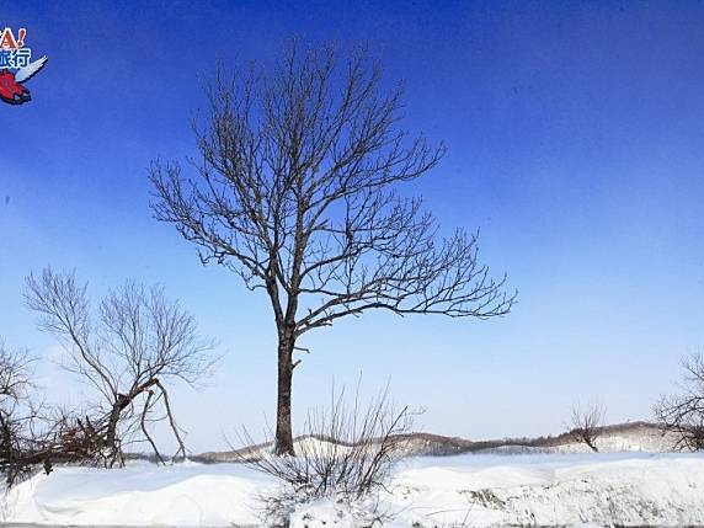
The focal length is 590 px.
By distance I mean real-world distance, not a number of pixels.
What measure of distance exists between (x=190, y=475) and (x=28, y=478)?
2.67 metres

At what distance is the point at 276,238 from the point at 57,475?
5.70 metres

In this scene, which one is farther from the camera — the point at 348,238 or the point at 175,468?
the point at 348,238

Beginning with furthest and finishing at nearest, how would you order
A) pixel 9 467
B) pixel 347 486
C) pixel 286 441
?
pixel 286 441, pixel 9 467, pixel 347 486

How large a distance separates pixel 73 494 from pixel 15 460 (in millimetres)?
1634

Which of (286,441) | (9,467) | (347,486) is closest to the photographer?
(347,486)

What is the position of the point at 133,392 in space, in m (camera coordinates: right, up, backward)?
(-4.66, -2.73, -12.46)

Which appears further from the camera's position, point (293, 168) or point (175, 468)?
point (293, 168)

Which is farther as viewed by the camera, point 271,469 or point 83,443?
point 83,443

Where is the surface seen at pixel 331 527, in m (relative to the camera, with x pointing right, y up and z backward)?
(-0.21, -2.73, -6.12)

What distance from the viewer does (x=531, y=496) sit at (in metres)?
7.74

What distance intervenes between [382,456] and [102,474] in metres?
4.56

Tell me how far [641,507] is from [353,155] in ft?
26.9

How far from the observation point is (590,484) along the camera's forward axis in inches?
307

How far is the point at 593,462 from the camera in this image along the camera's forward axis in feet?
26.9

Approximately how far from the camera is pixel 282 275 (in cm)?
1184

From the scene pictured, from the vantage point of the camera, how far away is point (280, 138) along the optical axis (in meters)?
12.2

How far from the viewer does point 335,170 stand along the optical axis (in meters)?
12.5

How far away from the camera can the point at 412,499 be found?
757 cm

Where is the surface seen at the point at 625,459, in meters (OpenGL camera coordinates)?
(3.74, -2.68, -8.19)

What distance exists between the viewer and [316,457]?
6.60 m

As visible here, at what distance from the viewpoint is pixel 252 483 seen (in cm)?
756

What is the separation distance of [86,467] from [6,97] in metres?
6.87
